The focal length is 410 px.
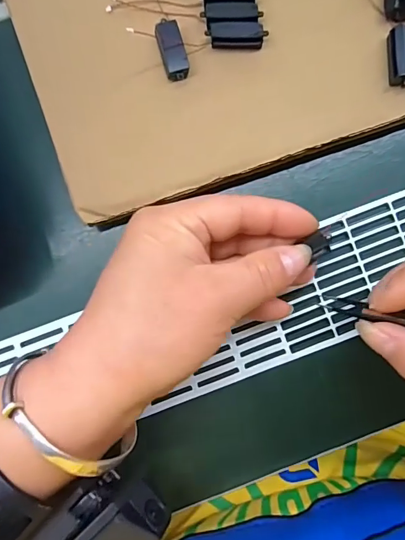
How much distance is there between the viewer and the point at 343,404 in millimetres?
236

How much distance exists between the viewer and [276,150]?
0.713 ft

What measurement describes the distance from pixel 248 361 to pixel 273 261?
7.9cm

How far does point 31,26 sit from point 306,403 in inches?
10.23

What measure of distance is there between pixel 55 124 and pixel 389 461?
0.926 ft

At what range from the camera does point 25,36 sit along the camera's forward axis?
224 mm

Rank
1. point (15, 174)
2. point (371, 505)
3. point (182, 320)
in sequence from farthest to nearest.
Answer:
point (15, 174) → point (371, 505) → point (182, 320)

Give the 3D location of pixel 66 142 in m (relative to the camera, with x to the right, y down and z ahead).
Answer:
(-0.071, -0.067, 0.217)

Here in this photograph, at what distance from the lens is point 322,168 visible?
230 mm

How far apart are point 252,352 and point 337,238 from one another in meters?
0.081

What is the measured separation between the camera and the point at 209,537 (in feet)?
0.705

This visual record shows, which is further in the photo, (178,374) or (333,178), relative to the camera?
(333,178)

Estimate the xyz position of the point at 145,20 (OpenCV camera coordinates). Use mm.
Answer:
(-30, -134, 220)

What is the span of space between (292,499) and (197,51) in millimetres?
250

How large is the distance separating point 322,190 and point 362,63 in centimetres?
7.0

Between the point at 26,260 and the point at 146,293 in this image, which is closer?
the point at 146,293

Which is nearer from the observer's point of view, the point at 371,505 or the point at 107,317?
the point at 107,317

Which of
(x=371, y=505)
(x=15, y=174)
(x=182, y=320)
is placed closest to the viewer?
(x=182, y=320)

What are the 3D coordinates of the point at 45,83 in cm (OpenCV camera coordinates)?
(-8.4, -10.0, 22.1)

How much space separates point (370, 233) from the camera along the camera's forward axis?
0.758ft

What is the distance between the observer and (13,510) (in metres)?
0.157

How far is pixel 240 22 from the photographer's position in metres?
0.208

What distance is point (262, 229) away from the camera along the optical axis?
18.9cm
